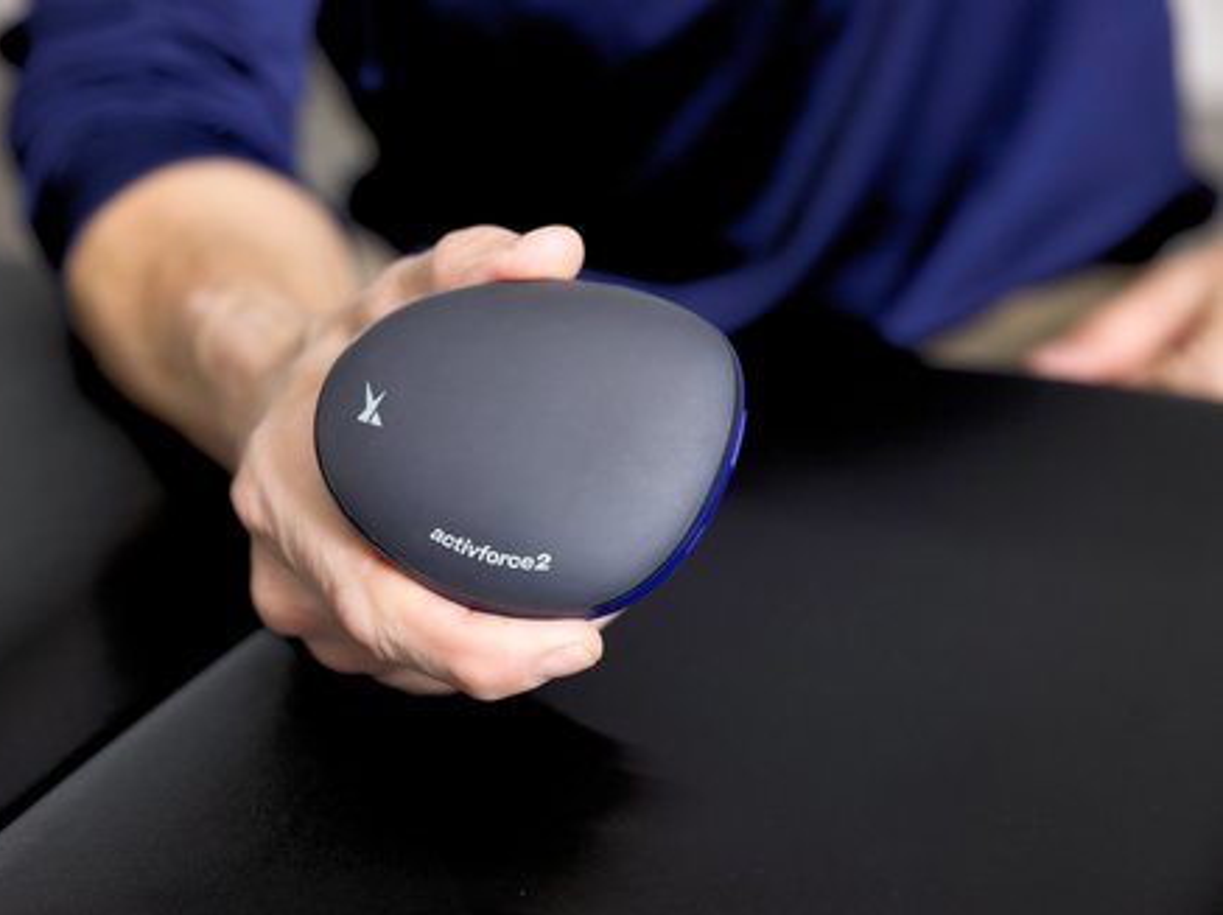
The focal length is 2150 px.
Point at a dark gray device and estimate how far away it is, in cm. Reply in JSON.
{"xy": [533, 443], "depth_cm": 50.7}
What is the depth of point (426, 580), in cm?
51.3
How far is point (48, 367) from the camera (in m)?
0.73
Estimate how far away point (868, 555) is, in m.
0.59
